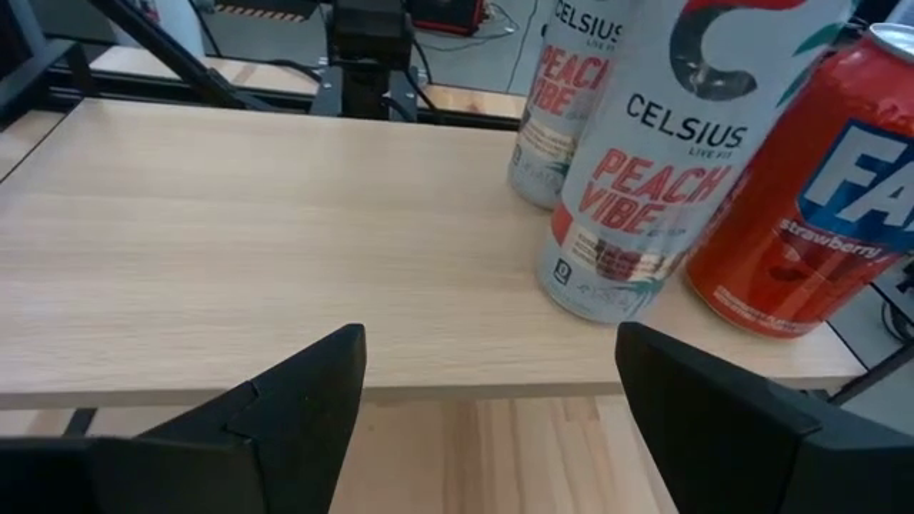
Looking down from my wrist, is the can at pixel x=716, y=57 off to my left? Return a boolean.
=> false
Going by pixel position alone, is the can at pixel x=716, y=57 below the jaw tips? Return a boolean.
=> False.
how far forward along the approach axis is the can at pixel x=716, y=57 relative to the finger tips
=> 0.038 m forward.
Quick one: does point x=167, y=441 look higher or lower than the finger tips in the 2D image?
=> Lower.
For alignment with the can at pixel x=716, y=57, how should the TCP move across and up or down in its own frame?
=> 0.060 m right / 0.063 m up.
